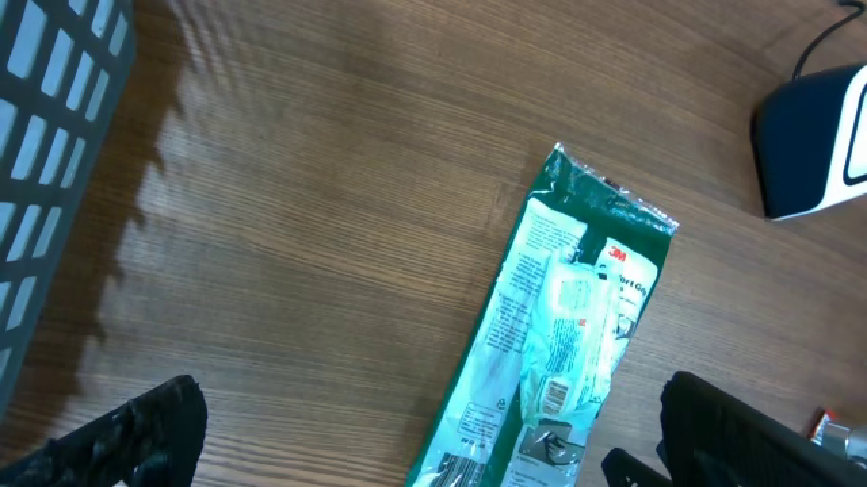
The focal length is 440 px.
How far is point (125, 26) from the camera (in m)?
0.228
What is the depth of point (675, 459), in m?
0.088
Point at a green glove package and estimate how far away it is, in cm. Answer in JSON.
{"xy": [542, 338], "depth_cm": 30.4}
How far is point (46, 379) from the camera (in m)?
0.257
